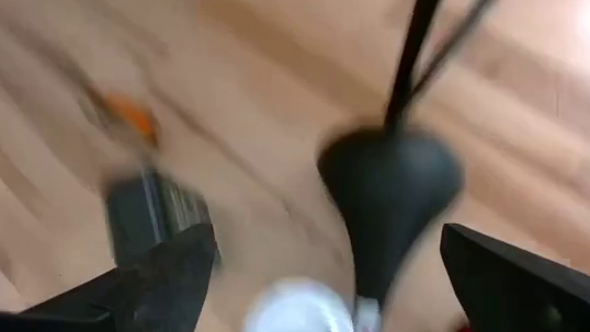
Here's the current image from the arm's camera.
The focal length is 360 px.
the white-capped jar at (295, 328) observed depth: 5.3 in.
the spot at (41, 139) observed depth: 11.9 in.
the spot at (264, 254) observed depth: 9.9 in.
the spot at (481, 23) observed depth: 11.5 in.
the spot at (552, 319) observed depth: 2.6 in.
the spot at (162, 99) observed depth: 11.9 in.
